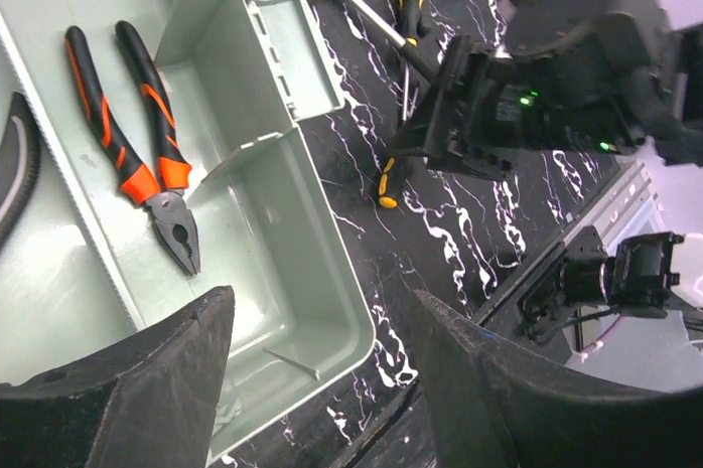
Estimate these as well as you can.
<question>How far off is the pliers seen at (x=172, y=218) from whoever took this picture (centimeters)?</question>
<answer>33.0 centimetres</answer>
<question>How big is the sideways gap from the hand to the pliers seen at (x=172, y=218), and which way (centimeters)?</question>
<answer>11.4 centimetres to the left</answer>
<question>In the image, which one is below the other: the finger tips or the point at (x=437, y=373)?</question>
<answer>the point at (x=437, y=373)</answer>
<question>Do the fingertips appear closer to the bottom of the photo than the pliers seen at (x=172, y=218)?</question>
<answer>yes</answer>
